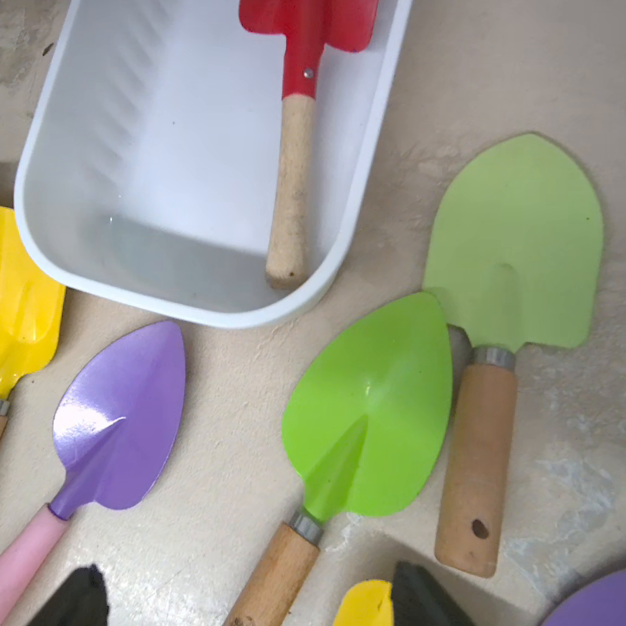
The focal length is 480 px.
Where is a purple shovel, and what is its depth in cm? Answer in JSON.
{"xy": [119, 412], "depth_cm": 26.6}
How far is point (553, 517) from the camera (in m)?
0.213
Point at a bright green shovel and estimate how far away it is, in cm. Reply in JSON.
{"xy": [517, 233], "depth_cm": 23.4}
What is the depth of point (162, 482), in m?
0.259
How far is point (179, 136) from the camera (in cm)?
29.3
